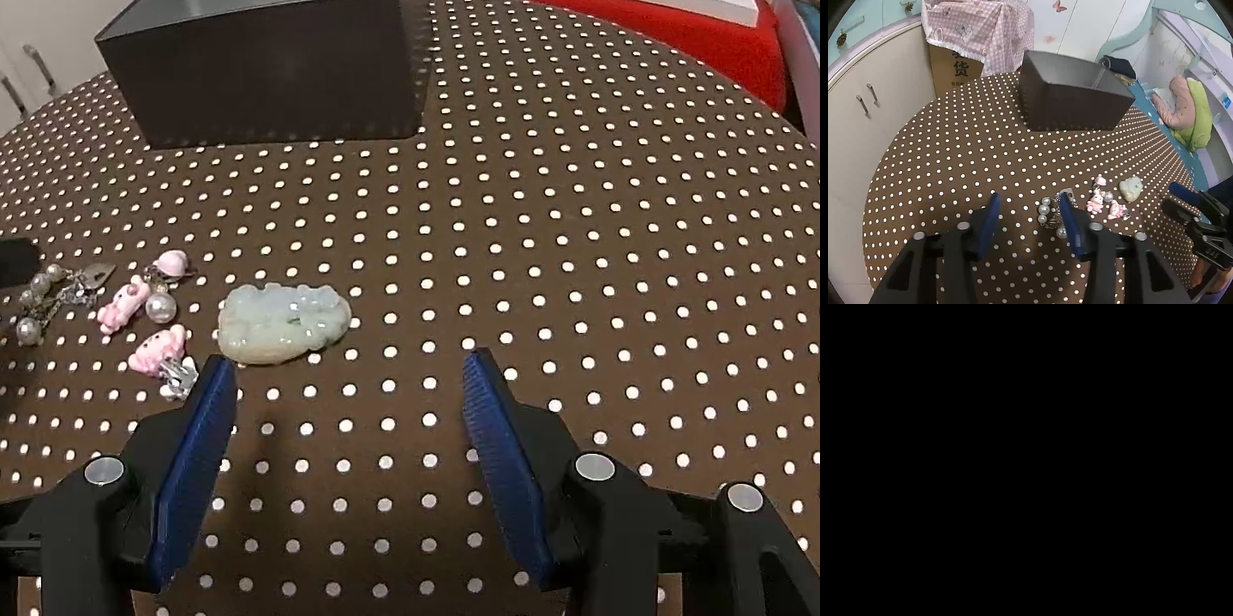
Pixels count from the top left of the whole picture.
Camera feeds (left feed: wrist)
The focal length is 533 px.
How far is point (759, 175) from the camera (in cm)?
16.9
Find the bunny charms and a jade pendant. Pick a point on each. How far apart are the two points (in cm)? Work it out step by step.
Bunny charms: pixel (158, 352), depth: about 17.0 cm
Jade pendant: pixel (285, 324), depth: about 16.4 cm
Offset across the image: about 4.6 cm
Depth offset = 17.0 - 16.4 = 0.6 cm
Total distance = sqrt(offset across the image^2 + depth offset^2) = sqrt(4.6^2 + 0.6^2) = 4.6 cm
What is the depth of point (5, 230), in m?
0.25
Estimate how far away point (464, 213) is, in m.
0.19
